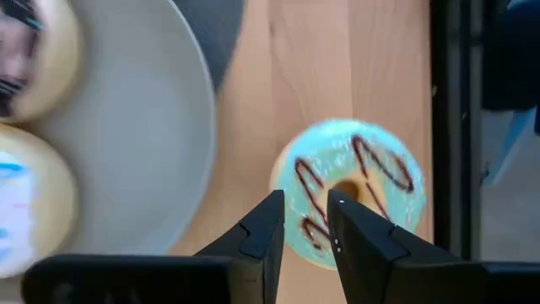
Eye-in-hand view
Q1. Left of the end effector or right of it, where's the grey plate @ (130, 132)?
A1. I'd say left.

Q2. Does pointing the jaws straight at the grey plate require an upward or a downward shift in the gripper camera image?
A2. Up in the wrist-cam view.

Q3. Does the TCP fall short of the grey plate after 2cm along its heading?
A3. yes

